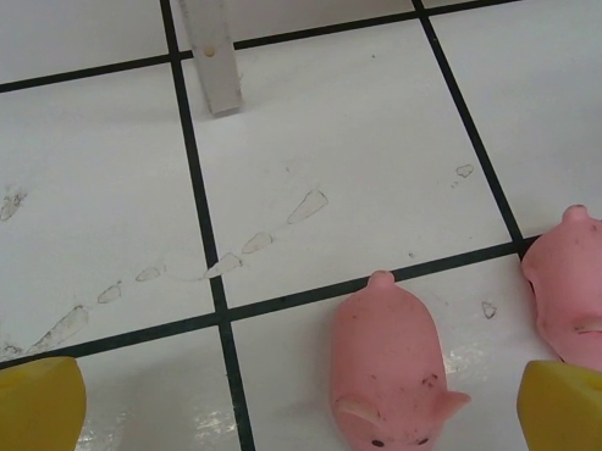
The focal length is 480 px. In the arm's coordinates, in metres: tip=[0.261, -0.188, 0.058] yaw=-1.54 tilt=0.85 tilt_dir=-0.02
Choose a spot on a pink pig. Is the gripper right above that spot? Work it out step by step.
Pink pig: pixel (392, 402)
Where the gripper would land: (290, 390)
Offset right in the picture: about 0.023 m
Offset up in the picture: about -0.004 m
Picture right, in the arm's axes = (cos(yaw), sin(yaw)) = (cos(-1.54), sin(-1.54)) = (0.031, -1.000)
Picture up, in the arm's axes = (-sin(yaw), cos(yaw)) = (1.000, 0.031)
Move = offset right * picture right + offset up * picture up = 0.023 * (0.031, -1.000) + (-0.004) * (1.000, 0.031) = (-0.003, -0.023) m
Target = tip + move = (0.261, -0.188) + (-0.003, -0.023) = (0.258, -0.211) m
Length of the move = sqrt((-0.003)^2 + (-0.023)^2) = 0.023 m
Lined up (within 0.02 m)? 0.023 >= 0.02, so no
